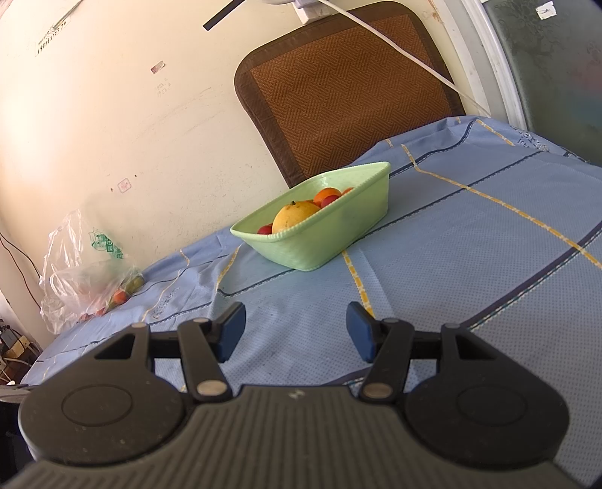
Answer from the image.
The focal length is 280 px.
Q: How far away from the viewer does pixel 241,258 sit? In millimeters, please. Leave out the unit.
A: 410
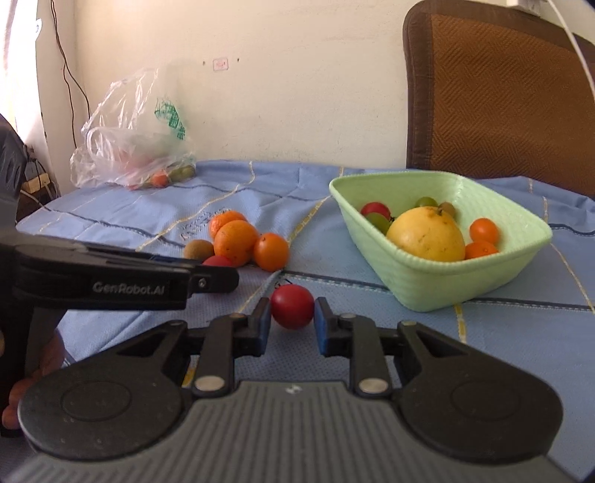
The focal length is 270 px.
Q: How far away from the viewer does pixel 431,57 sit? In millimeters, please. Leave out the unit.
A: 277
